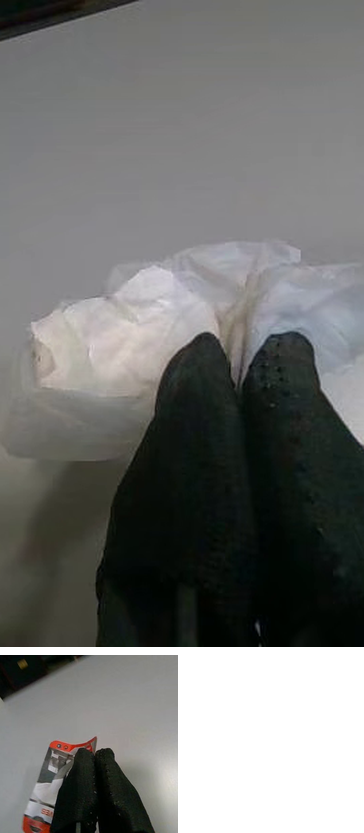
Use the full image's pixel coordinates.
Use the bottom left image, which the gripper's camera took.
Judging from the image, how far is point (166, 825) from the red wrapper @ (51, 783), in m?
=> About 0.100 m.
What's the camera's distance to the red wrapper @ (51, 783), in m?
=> The depth is 0.129 m.
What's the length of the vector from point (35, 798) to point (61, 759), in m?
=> Looks like 0.041 m.
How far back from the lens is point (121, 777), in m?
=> Roughly 0.069 m from the viewpoint.
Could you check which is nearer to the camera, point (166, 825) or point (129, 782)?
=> Point (129, 782) sits closer.
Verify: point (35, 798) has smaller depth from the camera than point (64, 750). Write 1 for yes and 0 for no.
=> 1
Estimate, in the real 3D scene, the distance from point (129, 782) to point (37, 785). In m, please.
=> Somewhere around 0.088 m.
